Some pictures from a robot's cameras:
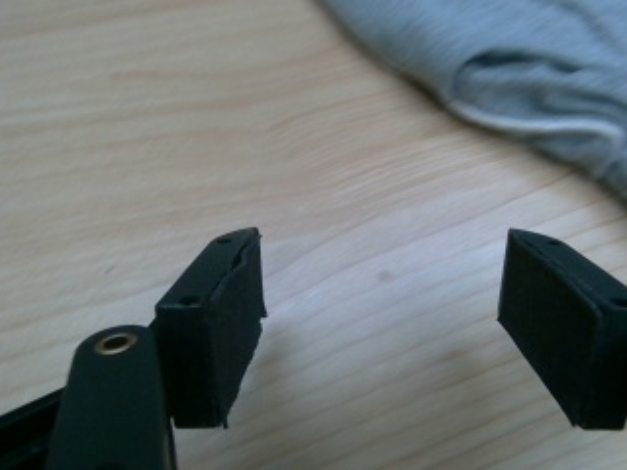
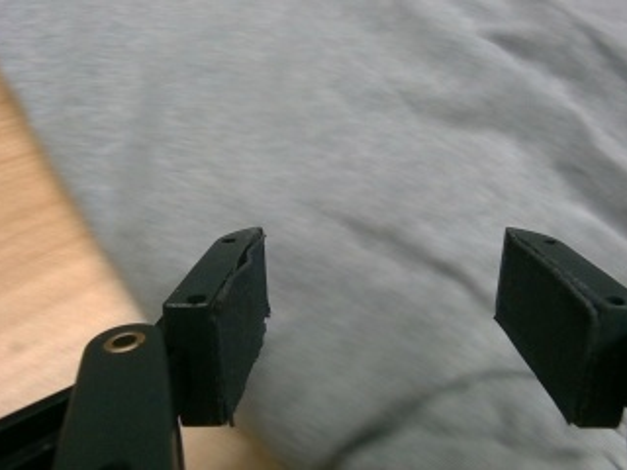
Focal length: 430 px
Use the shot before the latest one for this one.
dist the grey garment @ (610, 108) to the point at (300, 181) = 110mm
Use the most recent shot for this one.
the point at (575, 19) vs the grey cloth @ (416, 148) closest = the grey cloth @ (416, 148)
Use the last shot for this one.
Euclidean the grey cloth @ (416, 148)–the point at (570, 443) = 121mm
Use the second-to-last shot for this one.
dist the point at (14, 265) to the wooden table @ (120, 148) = 51mm
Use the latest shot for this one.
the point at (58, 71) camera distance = 191mm
